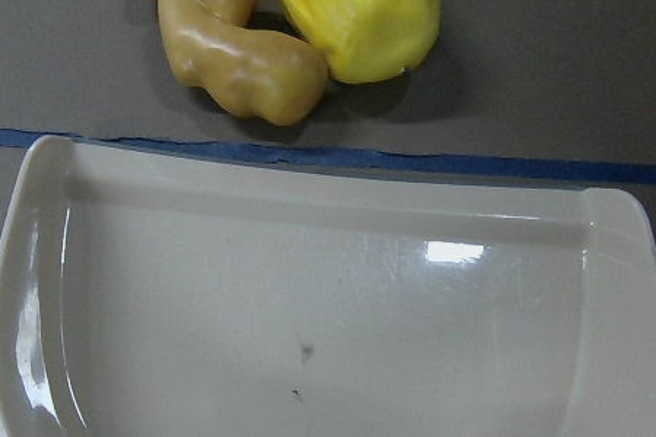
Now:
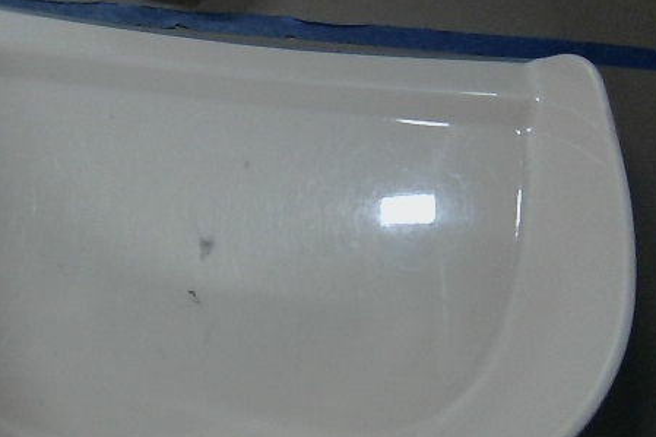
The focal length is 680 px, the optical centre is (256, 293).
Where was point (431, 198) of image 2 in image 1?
[498, 310]
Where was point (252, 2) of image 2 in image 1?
[340, 137]
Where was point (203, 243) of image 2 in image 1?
[304, 349]
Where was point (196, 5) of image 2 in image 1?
[294, 141]
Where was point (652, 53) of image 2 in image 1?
out of view
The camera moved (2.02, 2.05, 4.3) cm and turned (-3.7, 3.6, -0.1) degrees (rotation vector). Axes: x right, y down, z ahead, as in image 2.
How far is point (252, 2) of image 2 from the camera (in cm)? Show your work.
In image 1: (340, 137)
Lens distortion: small
Corrected for the turn = (340, 137) rotated by (3.7, -3.6, 0.1) degrees = (298, 91)
Disparity in y = 91 − 2 = 89 px
Pixels from centre = 91 − 293 = -202 px
Depth = (focal length × move down − pixels from centre × move ahead) / disparity = (680 × 2.05 − (-202) × 4.3) / 89 = (1394 − (-868.6)) / 89 = 2262.6 / 89 = 25.4 cm
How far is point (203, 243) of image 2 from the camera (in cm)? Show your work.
In image 1: (304, 349)
Lens distortion: small
Corrected for the turn = (304, 349) rotated by (3.7, -3.6, 0.1) degrees = (261, 305)
Disparity in y = 305 − 243 = 62 px
Pixels from centre = 305 − 293 = 12 px
Depth = (focal length × move down − pixels from centre × move ahead) / disparity = (680 × 2.05 − 12 × 4.3) / 62 = (1394 − 51.6) / 62 = 1342.4 / 62 = 21.7 cm
